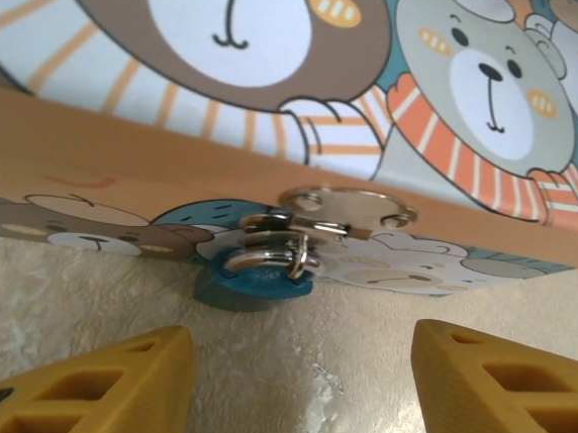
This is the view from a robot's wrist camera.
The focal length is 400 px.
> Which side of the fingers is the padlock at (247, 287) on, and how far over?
1.2 cm left.
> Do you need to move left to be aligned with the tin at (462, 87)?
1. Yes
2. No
2.
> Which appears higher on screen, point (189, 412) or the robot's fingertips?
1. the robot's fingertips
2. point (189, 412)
1.
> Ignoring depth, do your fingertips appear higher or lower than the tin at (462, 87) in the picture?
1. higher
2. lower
2.
